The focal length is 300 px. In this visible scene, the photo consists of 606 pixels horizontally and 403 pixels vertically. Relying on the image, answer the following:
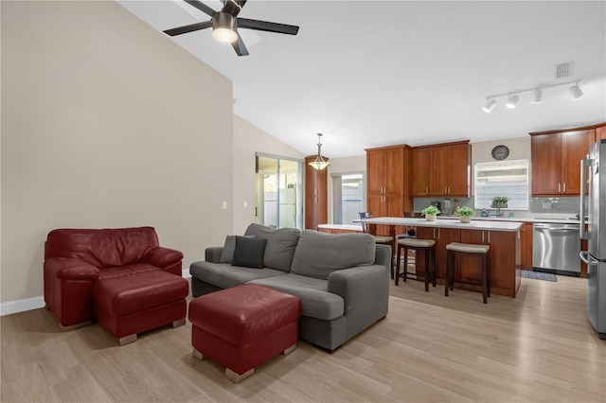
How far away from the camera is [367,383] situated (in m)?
2.07

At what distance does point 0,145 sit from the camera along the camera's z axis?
3.34 metres

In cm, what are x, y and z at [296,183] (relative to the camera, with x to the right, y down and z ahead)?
(-17, -49, 851)

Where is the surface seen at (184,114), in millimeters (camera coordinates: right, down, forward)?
(-1926, -1404, 4914)

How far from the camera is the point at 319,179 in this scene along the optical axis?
8516 mm

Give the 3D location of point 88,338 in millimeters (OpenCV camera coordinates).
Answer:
(-1964, 1253, 2777)

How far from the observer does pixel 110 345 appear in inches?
104

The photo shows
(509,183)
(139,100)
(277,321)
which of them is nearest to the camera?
(277,321)

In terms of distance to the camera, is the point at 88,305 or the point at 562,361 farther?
the point at 88,305

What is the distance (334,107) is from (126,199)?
152 inches

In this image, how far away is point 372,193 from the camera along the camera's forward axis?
23.9 ft

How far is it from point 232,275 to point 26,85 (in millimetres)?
3256

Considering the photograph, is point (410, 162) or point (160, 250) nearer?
point (160, 250)

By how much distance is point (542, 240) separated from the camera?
5211 millimetres

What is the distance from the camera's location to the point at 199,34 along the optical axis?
4430 millimetres

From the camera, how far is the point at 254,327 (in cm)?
212

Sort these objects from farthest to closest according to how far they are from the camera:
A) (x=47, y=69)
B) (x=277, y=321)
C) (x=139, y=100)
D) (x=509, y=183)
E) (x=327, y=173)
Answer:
(x=327, y=173)
(x=509, y=183)
(x=139, y=100)
(x=47, y=69)
(x=277, y=321)

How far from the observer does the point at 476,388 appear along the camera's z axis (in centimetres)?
201

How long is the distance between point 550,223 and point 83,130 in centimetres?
725

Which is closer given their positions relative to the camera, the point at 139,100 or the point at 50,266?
the point at 50,266

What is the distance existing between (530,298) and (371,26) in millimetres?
3926

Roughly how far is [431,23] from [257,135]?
4.64 meters

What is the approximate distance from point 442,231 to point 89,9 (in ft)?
18.6
